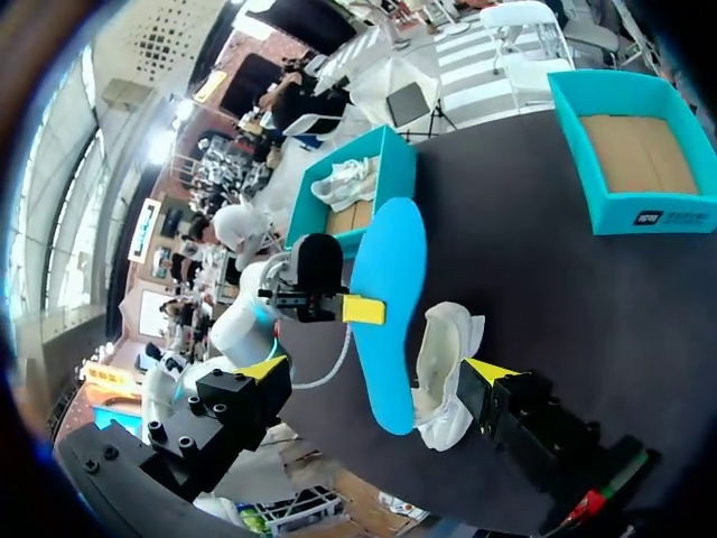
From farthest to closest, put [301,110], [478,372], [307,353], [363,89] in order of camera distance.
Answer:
[301,110], [363,89], [307,353], [478,372]

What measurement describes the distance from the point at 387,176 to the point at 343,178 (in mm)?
185

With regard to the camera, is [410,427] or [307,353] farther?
[307,353]

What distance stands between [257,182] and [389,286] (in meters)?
4.62

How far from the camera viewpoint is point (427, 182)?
55.6 cm

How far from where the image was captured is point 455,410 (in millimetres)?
332

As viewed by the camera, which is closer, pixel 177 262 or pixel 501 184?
pixel 501 184

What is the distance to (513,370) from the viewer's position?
34.3 cm

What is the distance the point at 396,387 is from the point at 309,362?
57.9 centimetres

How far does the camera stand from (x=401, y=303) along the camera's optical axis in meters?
0.21

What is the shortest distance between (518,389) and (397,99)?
1.76 metres

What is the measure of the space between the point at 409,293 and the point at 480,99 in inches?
77.16

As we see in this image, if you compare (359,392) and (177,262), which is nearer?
(359,392)

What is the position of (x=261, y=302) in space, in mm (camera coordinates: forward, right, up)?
(355, -186, -43)

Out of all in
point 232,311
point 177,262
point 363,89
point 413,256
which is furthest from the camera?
point 177,262

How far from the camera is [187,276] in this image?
116.62 inches

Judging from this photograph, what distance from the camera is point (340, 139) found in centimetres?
234.3

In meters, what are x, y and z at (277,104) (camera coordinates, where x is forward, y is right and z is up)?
(1.405, -0.781, 1.371)

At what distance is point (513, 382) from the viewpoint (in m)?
0.07

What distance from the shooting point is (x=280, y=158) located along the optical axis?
3.87 meters

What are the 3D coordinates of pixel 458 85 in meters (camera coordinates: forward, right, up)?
(1.482, 0.742, 1.679)

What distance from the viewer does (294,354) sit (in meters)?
0.79

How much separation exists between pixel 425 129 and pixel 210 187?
467.8 cm
